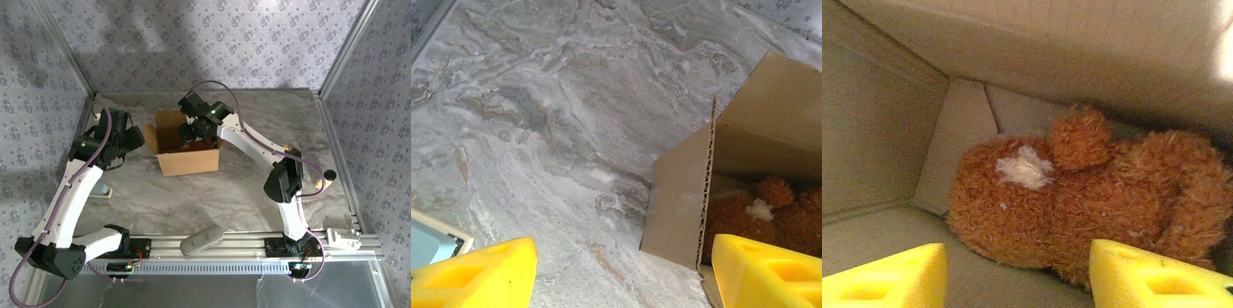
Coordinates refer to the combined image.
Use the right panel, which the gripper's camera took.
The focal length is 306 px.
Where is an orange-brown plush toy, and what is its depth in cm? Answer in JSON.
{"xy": [1077, 195], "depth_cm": 17.6}
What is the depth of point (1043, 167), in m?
0.182
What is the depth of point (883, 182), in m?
0.229
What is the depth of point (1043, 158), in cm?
18.4
